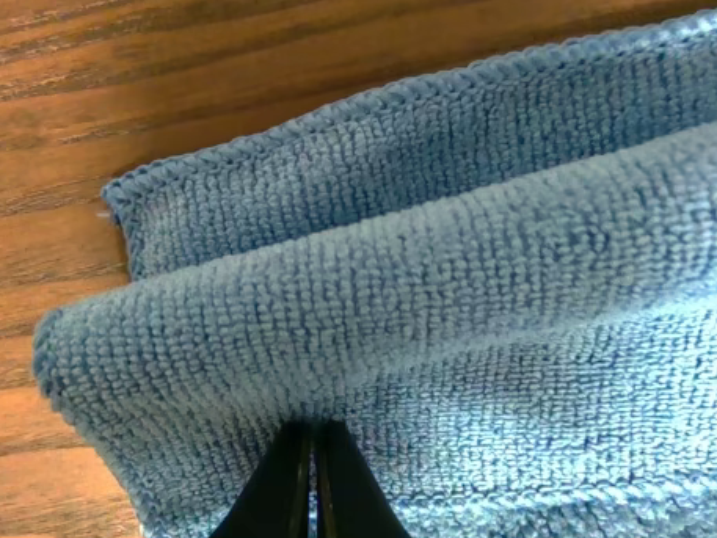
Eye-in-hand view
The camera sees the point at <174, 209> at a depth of 8.2 centimetres.
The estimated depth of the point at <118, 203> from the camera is 8.3 centimetres.
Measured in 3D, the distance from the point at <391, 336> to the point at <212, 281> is 2.7 centimetres.
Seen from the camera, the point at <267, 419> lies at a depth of 8.3 centimetres.
